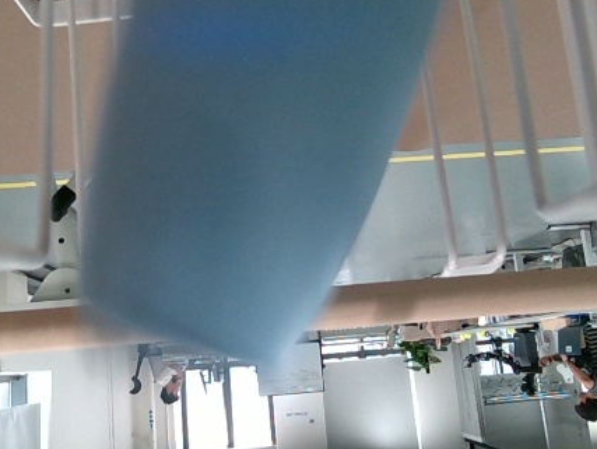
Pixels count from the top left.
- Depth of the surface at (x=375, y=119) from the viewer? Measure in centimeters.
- 14 centimeters.
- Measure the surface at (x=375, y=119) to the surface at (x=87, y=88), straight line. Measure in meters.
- 0.26 meters.
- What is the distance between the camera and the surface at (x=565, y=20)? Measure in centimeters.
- 17 centimeters.
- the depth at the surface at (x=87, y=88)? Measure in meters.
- 0.34 meters.
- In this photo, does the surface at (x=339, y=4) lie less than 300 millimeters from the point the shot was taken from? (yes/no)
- Yes.
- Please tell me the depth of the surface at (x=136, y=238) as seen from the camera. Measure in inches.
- 5 inches.
